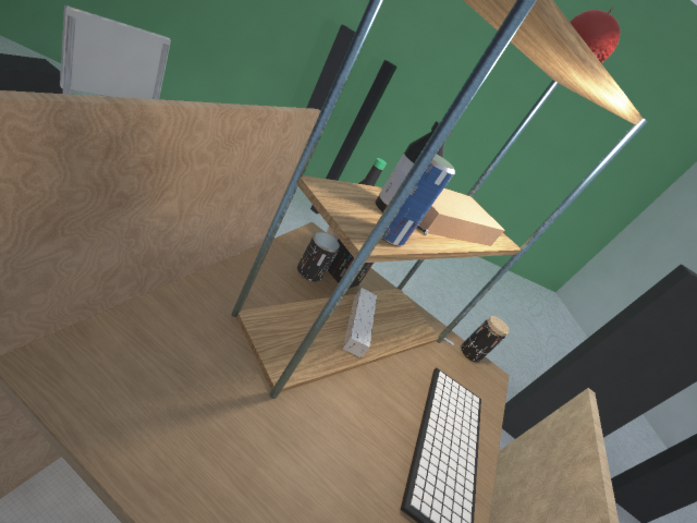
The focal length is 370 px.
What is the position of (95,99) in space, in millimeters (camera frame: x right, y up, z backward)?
(-362, 231, -529)

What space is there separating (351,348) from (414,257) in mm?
310

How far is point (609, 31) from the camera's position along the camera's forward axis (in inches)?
21.22

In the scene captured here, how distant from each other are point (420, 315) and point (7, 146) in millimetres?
907

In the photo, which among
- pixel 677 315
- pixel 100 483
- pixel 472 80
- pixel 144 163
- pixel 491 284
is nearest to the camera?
pixel 472 80

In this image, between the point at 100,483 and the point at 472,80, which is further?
the point at 100,483

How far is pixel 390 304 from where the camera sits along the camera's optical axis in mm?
1013

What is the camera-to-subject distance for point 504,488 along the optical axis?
0.99 metres

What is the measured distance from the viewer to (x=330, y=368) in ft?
2.44

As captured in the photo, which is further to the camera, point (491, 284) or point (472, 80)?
point (491, 284)

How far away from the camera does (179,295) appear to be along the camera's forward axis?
0.72 metres

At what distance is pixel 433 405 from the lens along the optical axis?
2.606 ft

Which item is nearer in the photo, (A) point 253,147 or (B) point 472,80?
(B) point 472,80

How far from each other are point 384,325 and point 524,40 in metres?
0.64

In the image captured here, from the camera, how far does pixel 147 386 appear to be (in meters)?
0.56

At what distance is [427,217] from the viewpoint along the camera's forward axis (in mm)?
641

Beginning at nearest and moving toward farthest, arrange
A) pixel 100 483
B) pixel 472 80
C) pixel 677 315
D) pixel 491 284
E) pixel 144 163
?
pixel 472 80 → pixel 100 483 → pixel 144 163 → pixel 491 284 → pixel 677 315

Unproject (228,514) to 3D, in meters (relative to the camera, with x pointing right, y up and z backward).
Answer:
(-0.159, -0.334, -0.490)

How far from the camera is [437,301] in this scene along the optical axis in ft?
9.34

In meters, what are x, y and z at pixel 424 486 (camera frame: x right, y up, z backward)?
(0.131, -0.389, -0.641)

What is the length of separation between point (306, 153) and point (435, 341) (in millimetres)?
657

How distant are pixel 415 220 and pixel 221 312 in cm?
43.9

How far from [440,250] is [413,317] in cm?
43.5
